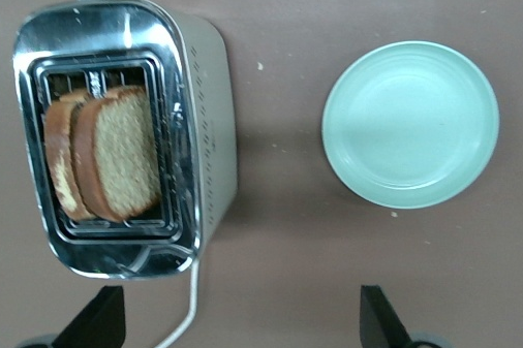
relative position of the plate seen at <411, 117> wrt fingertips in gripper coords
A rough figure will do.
Right 181 mm / up 65 mm / forward 322 mm

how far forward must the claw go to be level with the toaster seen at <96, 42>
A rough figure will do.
Approx. 168 mm

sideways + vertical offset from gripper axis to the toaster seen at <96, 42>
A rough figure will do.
Left 129 mm / up 129 mm

